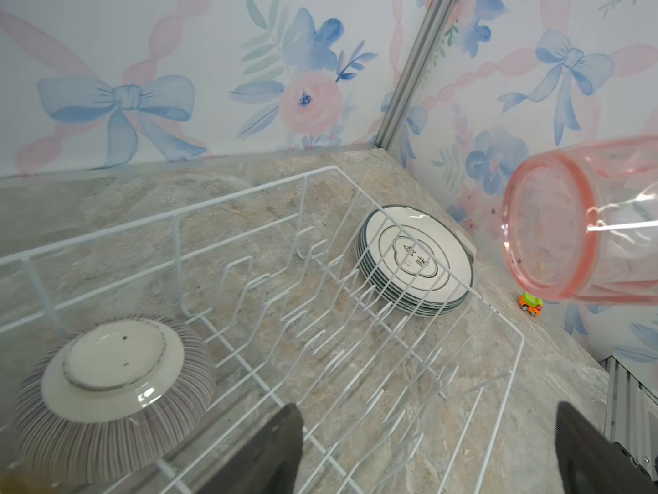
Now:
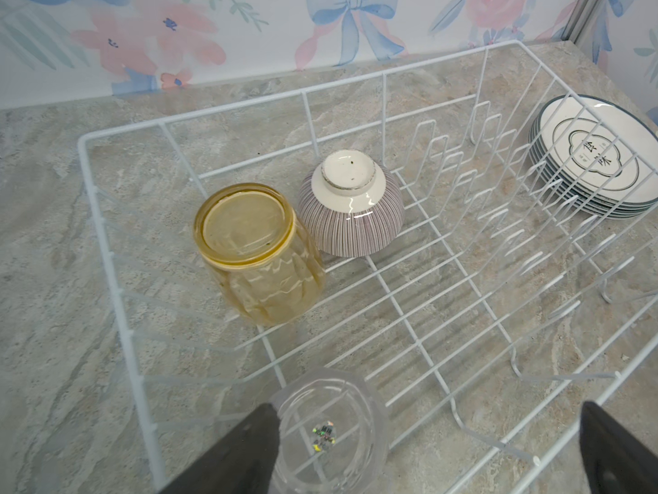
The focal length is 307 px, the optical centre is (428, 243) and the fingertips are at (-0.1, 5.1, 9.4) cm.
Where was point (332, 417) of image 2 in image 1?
out of view
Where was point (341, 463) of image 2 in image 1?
out of view
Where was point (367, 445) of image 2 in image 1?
out of view
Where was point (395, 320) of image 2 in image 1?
out of view
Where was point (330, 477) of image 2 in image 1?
out of view
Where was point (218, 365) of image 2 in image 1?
out of view
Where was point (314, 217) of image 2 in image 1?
[46, 444]
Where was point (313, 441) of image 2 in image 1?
out of view
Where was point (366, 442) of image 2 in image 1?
out of view
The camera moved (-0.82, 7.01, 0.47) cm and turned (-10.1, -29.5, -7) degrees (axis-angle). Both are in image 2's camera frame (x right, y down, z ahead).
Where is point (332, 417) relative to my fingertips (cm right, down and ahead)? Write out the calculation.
Same point in image 1: out of view, so can't triangulate
Estimated depth: about 17.0 cm
Right of the camera: about -5.3 cm
Down from the camera: about 9.0 cm
From the fingertips = (right, down, depth) - fingertips = (-5.3, 9.0, 17.0) - (-0.1, 5.1, 9.4) = (-5.2, 3.9, 7.6) cm
Between the fingers? no
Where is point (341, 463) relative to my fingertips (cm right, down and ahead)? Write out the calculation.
Same point in image 1: out of view, so can't triangulate
Estimated depth: about 16.0 cm
Right of the camera: about -4.5 cm
Down from the camera: about 10.7 cm
From the fingertips = (right, down, depth) - fingertips = (-4.5, 10.7, 16.0) - (-0.1, 5.1, 9.4) = (-4.4, 5.6, 6.6) cm
Between the fingers? no
